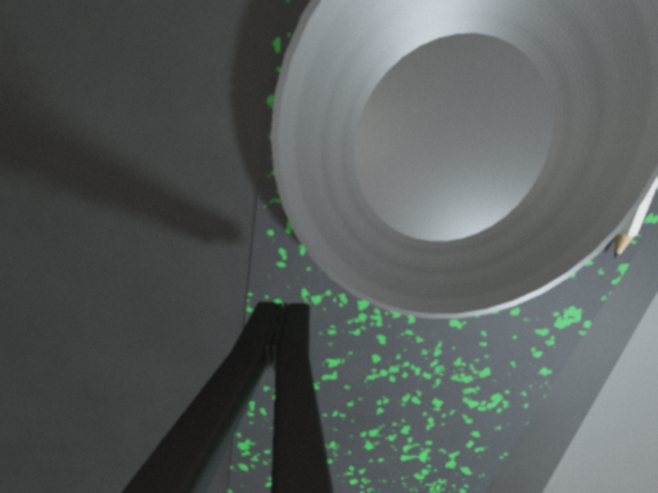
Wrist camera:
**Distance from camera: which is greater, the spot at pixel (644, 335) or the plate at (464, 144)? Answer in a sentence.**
Of the two, the spot at pixel (644, 335) and the plate at (464, 144), the farther is the spot at pixel (644, 335).

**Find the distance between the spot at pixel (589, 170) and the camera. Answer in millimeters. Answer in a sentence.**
From where the picture was taken, the spot at pixel (589, 170) is about 136 mm away.

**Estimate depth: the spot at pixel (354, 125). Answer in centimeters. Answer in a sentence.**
Measured from the camera, the spot at pixel (354, 125) is 13.6 cm away.

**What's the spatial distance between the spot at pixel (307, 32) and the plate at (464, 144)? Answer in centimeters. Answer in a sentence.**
Measured point to point, the spot at pixel (307, 32) and the plate at (464, 144) are 8.7 cm apart.

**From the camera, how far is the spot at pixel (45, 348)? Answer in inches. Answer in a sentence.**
Looking through the camera, the spot at pixel (45, 348) is about 7.6 in away.

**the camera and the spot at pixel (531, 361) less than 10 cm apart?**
Nope

